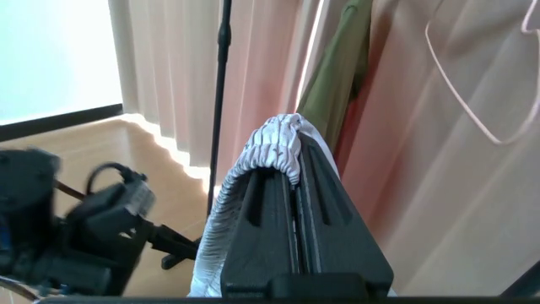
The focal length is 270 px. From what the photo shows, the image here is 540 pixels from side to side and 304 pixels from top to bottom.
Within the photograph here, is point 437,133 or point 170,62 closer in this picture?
point 437,133

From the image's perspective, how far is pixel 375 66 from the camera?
0.58m

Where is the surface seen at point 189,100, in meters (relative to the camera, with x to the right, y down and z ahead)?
(-0.303, -0.201, 1.059)

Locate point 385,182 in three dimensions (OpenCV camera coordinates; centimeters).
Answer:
(29.0, 7.4, 68.1)

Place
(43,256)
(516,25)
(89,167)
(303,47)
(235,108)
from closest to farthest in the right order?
1. (43,256)
2. (516,25)
3. (303,47)
4. (235,108)
5. (89,167)

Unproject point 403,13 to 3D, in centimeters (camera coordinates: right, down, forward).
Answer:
(25.4, -26.0, 51.0)

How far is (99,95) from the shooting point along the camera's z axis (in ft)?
5.08

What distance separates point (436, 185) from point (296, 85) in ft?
1.33

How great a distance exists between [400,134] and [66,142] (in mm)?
1673

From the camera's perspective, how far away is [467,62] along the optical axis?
0.48 metres

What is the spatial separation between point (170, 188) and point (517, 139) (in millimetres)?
1233

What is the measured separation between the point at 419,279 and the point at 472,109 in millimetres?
472

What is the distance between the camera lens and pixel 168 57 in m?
0.97

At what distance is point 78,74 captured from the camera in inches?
56.18

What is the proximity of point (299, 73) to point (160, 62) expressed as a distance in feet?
2.21

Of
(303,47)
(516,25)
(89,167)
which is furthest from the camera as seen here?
(89,167)

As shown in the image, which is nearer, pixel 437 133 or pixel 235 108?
pixel 437 133

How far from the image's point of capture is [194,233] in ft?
3.71

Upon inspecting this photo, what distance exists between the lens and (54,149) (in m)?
1.47

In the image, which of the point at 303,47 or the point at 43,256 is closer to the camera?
the point at 43,256

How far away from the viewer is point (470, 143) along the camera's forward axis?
53.1 centimetres

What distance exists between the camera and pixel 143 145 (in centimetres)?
153.8

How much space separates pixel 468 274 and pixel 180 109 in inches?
41.01
